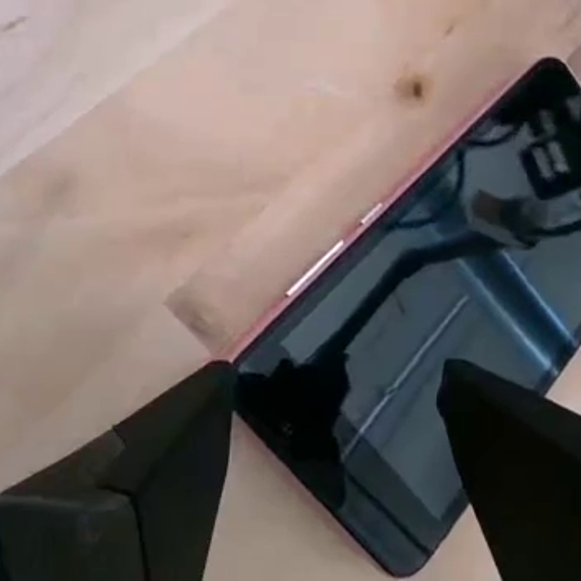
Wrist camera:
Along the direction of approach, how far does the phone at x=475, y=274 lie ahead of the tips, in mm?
46 mm
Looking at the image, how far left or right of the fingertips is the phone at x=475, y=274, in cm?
Right by 4.0 cm
